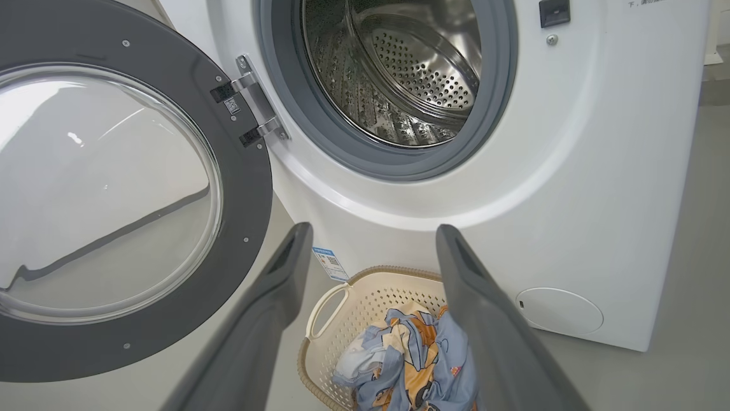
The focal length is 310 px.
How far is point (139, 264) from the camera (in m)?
0.430
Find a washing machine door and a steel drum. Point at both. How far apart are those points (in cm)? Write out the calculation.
Washing machine door: pixel (242, 219), depth ≈ 49.0 cm
Steel drum: pixel (404, 67), depth ≈ 66.7 cm
Offset across the image ≈ 41.3 cm
Depth offset = 66.7 − 49.0 = 17.7 cm
Straight-line distance = √(offset across the image² + depth offset²) = √(41.3² + 17.7²) = 44.9 cm
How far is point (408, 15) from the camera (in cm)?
60.1
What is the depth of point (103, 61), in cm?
35.1
